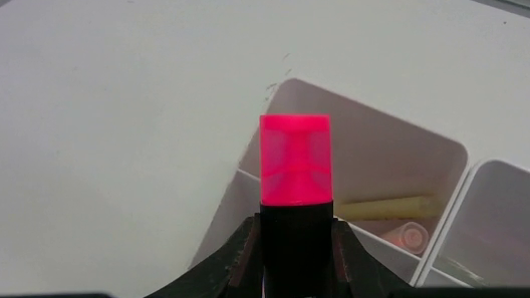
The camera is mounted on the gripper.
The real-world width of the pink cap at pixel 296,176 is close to 0.024 meters.
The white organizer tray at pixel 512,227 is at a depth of 0.181 meters.
